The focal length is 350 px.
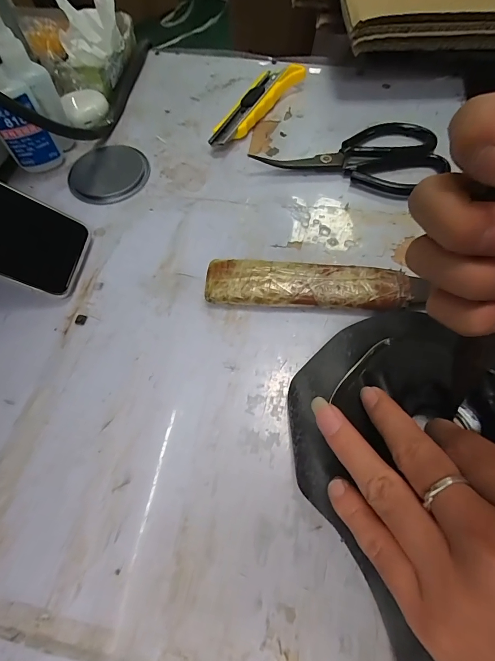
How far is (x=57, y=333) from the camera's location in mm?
281

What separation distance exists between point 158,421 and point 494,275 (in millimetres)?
215

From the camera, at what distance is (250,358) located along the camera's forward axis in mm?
264

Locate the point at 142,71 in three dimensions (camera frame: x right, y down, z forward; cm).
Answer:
(-13.4, -33.1, 44.2)

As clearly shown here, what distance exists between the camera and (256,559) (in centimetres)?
21.0

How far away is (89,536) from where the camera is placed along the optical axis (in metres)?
0.22

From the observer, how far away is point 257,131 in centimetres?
38.9

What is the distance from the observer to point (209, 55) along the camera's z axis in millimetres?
458

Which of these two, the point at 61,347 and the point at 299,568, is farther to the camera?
the point at 61,347

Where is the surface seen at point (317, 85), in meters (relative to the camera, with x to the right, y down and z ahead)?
(0.085, -0.297, 0.419)

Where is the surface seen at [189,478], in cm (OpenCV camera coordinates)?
(-3.9, 9.8, 23.0)

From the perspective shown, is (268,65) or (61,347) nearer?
(61,347)

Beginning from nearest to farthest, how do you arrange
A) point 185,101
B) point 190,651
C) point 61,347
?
1. point 190,651
2. point 61,347
3. point 185,101

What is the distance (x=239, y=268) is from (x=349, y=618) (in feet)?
0.77

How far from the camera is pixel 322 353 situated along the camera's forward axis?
0.25 m

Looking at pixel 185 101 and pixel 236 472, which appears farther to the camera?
pixel 185 101

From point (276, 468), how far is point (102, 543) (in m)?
0.12

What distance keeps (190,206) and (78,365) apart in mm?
178

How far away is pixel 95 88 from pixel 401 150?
340 mm

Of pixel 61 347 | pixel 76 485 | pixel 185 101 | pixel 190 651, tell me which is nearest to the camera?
pixel 190 651

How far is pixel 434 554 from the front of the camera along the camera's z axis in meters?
0.14

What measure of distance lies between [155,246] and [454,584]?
0.30 m

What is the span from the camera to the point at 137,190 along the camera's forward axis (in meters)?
0.35
